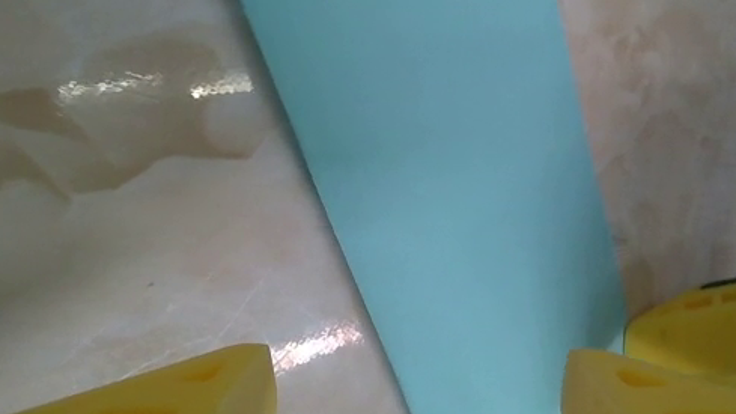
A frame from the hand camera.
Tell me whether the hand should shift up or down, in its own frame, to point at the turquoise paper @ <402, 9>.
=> up
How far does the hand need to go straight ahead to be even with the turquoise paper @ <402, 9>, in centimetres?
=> 7.6 centimetres
